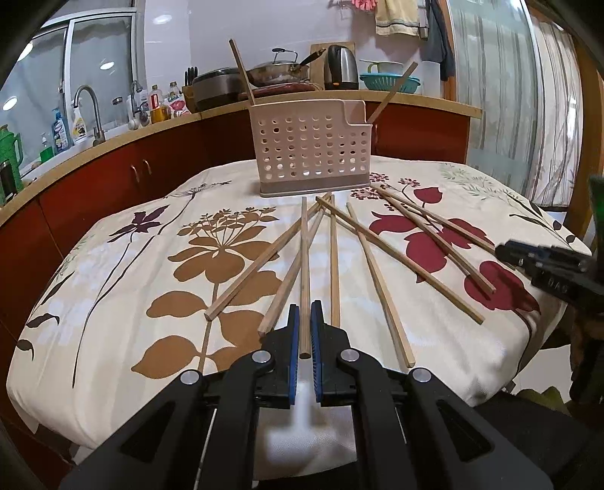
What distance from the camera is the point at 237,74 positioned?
887 mm

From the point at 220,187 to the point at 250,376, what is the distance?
424mm

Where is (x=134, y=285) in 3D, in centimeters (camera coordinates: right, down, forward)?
(-18.7, 3.5, 20.4)

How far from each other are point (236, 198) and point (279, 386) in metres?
0.346

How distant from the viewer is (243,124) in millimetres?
825

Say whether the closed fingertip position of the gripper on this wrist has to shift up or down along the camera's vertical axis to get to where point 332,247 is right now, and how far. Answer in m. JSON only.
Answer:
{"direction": "up", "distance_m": 0.041}

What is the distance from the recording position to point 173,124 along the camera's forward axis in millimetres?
719

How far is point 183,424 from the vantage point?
4.0cm

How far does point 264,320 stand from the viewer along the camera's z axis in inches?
6.08

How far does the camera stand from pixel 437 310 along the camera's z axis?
158 mm

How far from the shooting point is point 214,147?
3.059 ft

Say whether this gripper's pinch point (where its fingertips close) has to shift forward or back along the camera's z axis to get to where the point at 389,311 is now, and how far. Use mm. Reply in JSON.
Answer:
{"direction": "forward", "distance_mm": 31}

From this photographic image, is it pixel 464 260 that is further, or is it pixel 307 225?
pixel 307 225

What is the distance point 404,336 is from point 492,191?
0.445 meters

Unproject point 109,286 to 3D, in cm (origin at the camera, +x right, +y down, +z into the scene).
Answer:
(-23.4, 4.0, 20.4)

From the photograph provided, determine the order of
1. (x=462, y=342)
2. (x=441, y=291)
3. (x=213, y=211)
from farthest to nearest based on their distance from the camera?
(x=213, y=211), (x=441, y=291), (x=462, y=342)

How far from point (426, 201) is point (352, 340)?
0.269 meters

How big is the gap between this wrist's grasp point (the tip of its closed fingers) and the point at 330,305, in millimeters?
48

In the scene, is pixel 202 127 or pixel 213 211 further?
pixel 202 127

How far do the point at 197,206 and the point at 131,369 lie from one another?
288 mm

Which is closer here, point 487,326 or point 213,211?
point 487,326

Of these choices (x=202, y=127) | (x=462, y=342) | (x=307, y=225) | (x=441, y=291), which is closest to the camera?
(x=462, y=342)

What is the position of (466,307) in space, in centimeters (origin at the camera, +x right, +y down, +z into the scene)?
(13.4, 4.4, 15.1)

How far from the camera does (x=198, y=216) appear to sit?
323mm

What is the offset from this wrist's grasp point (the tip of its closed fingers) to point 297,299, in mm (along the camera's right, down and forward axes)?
(-5, 1, 50)

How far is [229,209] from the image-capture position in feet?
1.082

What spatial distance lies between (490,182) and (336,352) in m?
0.590
